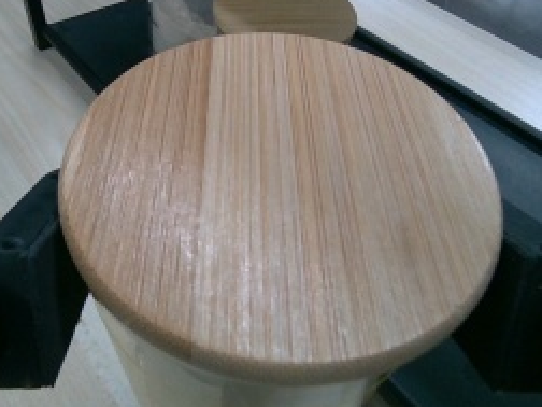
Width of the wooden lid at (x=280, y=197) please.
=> 2.6 in.
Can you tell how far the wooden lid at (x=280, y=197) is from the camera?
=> 2.8 in.
